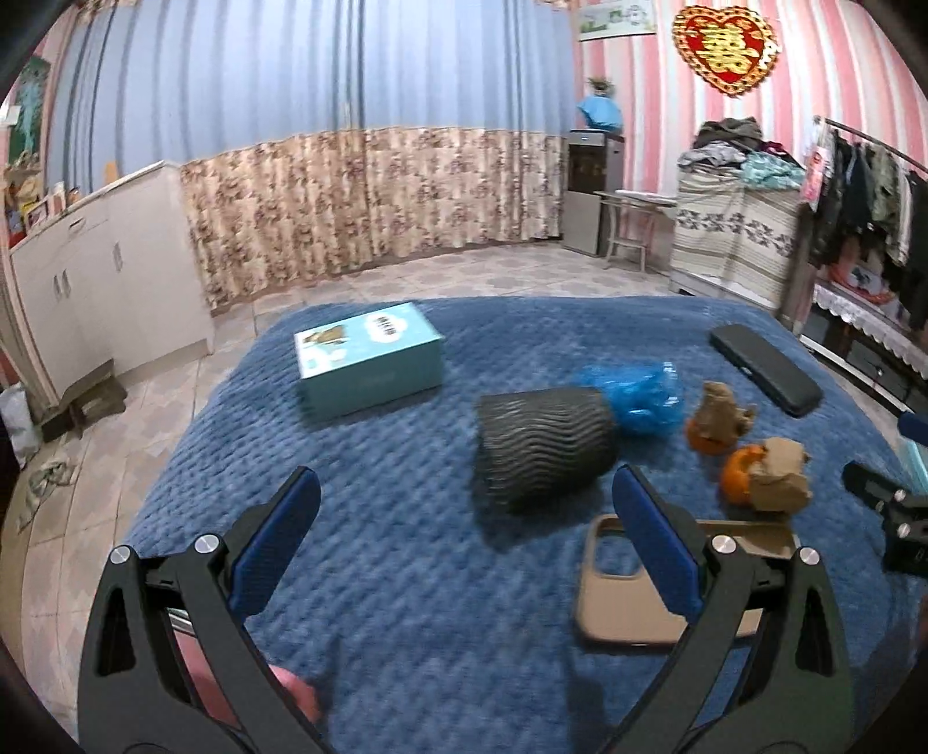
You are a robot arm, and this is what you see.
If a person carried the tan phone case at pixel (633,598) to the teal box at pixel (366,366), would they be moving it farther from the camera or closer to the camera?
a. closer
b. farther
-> b.
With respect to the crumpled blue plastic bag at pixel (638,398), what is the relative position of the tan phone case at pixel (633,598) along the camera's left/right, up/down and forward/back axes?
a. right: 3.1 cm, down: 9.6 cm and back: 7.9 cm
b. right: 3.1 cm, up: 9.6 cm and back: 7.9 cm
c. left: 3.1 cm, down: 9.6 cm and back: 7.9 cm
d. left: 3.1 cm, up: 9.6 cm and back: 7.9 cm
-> c.
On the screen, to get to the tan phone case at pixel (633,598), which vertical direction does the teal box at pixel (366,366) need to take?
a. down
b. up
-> a.
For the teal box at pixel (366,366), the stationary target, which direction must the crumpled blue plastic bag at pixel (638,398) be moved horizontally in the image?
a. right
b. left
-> b.
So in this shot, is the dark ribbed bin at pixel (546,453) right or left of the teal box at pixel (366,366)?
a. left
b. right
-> b.
